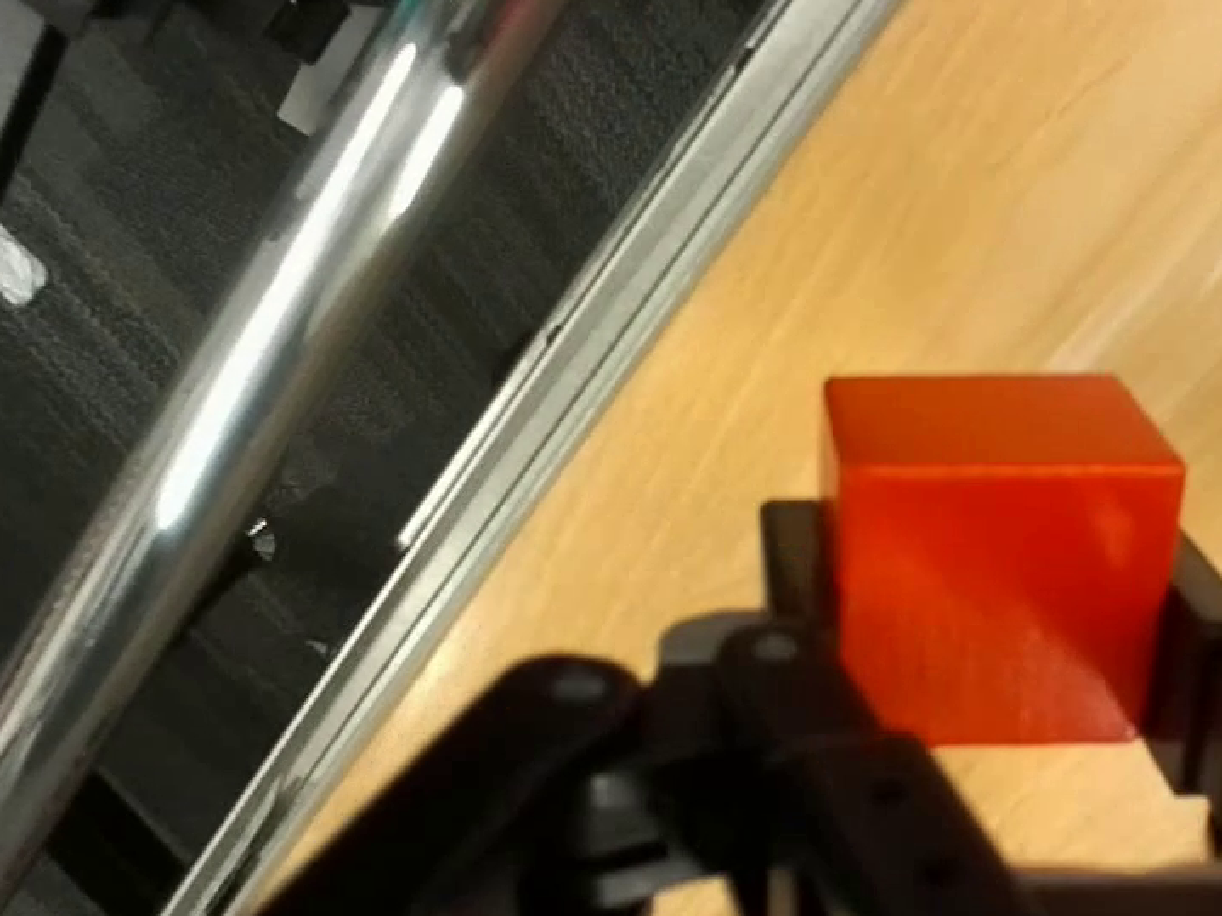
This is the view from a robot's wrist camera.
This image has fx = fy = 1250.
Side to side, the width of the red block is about 39 mm.
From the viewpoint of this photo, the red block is 141 mm away.
